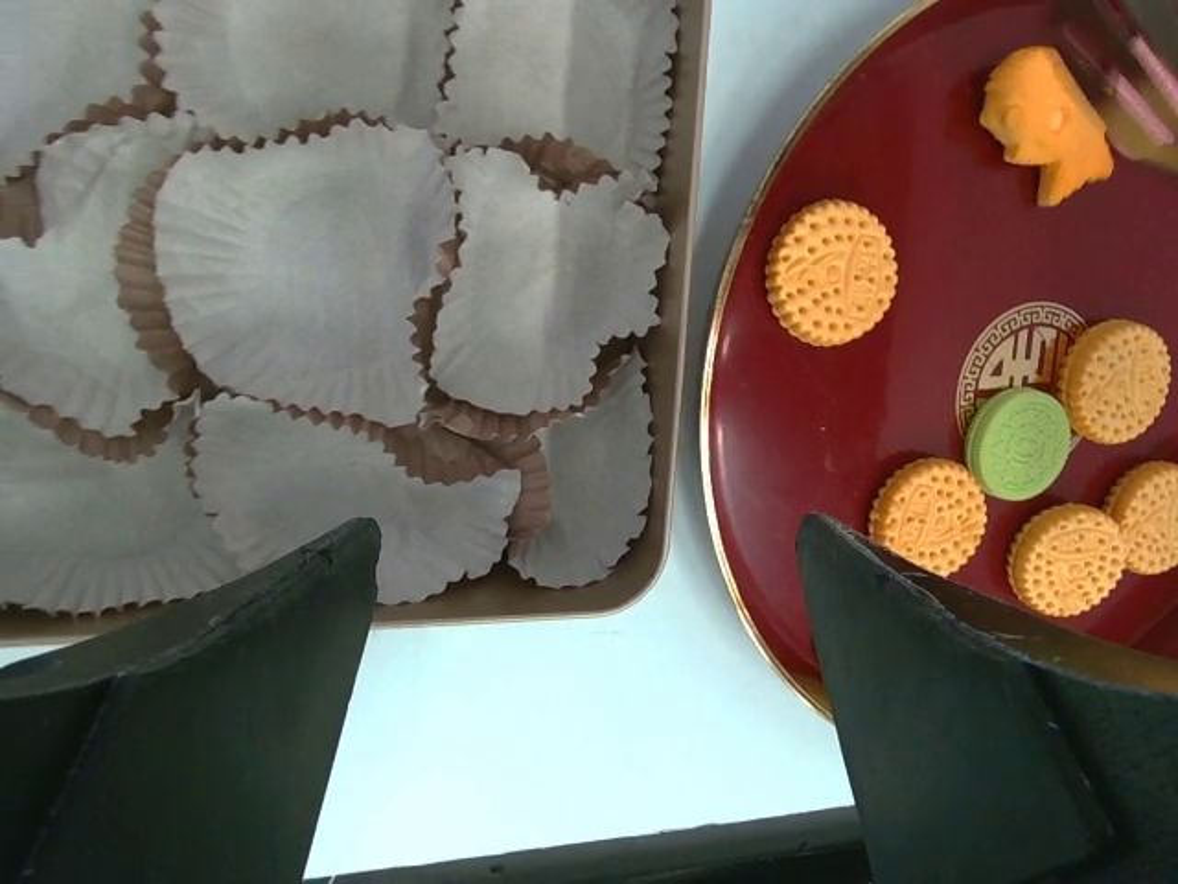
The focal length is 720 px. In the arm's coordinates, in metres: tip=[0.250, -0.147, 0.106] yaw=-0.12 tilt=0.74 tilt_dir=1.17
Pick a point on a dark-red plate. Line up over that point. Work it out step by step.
Dark-red plate: at (807, 424)
Spot straight below the gripper: (527, 461)
Error right in the picture ~ 0.105 m
Error up in the picture ~ 0.006 m
Picture right, in the arm's axes = (cos(yaw), sin(yaw)) = (cos(-0.12), sin(-0.12)) = (0.993, -0.120)
Picture up, in the arm's axes = (-sin(yaw), cos(yaw)) = (0.120, 0.993)
Move = error right * picture right + error up * picture up = 0.105 * (0.993, -0.120) + 0.006 * (0.120, 0.993) = (0.105, -0.007) m
New position = tip + move = (0.250, -0.147) + (0.105, -0.007) = (0.355, -0.154) m
Length of the move = sqrt(0.105**2 + (-0.007)**2) = 0.105 m
Already lined up (within 0.02 m)? 0.105 >= 0.02, so no
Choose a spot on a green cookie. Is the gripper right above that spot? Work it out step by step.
Green cookie: at (1020, 433)
Spot straight below the gripper: (527, 461)
Error right in the picture ~ 0.193 m
Error up in the picture ~ -0.001 m
Picture right, in the arm's axes = (cos(yaw), sin(yaw)) = (cos(-0.12), sin(-0.12)) = (0.993, -0.120)
Picture up, in the arm's axes = (-sin(yaw), cos(yaw)) = (0.120, 0.993)
Move = error right * picture right + error up * picture up = 0.193 * (0.993, -0.120) + (-0.001) * (0.120, 0.993) = (0.192, -0.024) m
New position = tip + move = (0.250, -0.147) + (0.192, -0.024) = (0.442, -0.171) m
Length of the move = sqrt(0.192**2 + (-0.024)**2) = 0.193 m
Lined up (within 0.02 m)? 0.193 >= 0.02, so no
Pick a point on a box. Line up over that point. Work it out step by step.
Box: at (497, 597)
Spot straight below the gripper: (527, 461)
Error right in the picture ~ -0.013 m
Error up in the picture ~ -0.036 m
Picture right, in the arm's axes = (cos(yaw), sin(yaw)) = (cos(-0.12), sin(-0.12)) = (0.993, -0.120)
Picture up, in the arm's axes = (-sin(yaw), cos(yaw)) = (0.120, 0.993)
Move = error right * picture right + error up * picture up = -0.013 * (0.993, -0.120) + (-0.036) * (0.120, 0.993) = (-0.017, -0.034) m
New position = tip + move = (0.250, -0.147) + (-0.017, -0.034) = (0.233, -0.181) m
Length of the move = sqrt((-0.017)**2 + (-0.034)**2) = 0.038 m
Already lined up (within 0.02 m)? 0.038 >= 0.02, so no
